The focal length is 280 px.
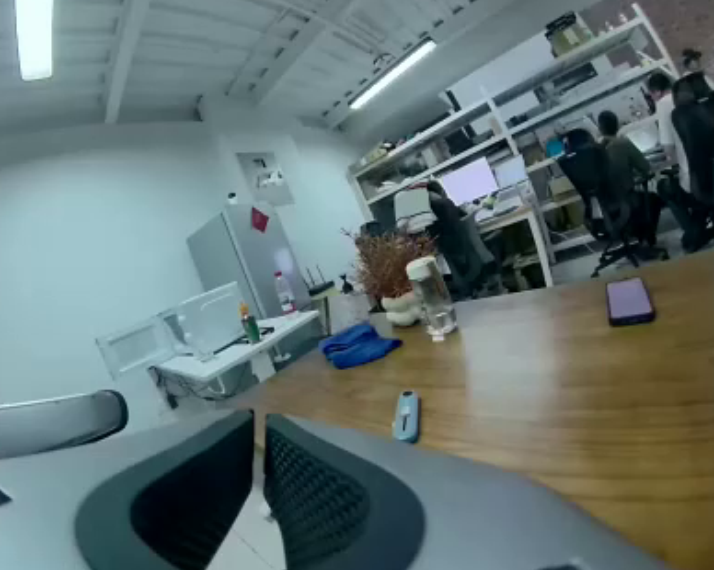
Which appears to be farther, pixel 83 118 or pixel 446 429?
pixel 83 118

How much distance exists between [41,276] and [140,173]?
44.59 inches

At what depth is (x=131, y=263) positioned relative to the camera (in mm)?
1542

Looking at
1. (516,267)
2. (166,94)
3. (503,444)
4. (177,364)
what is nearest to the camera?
(503,444)

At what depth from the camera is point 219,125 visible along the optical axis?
219.6cm

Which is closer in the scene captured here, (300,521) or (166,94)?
(300,521)

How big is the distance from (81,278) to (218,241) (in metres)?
1.010

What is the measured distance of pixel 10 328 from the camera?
83.6 centimetres

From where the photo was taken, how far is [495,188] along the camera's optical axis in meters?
2.712

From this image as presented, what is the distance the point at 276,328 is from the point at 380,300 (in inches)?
22.50

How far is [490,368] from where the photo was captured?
440 mm

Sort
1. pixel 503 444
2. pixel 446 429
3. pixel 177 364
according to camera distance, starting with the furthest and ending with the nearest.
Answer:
pixel 177 364 → pixel 446 429 → pixel 503 444

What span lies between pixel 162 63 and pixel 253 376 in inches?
97.96

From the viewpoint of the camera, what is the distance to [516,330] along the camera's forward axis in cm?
52.1

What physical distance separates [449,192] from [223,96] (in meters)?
2.560

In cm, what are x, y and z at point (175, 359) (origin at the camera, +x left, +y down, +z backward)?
(90.4, 40.0, -119.6)

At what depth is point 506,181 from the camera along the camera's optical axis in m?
2.627

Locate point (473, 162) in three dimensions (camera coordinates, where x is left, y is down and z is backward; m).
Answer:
(-1.220, -1.193, -2.749)

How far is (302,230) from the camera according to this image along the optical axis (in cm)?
271.4

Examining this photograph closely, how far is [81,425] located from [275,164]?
2.929 metres

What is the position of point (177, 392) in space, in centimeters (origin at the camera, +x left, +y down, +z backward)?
(127.9, 83.2, -169.8)

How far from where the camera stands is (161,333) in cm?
124.8

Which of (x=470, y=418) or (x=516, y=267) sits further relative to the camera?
(x=516, y=267)
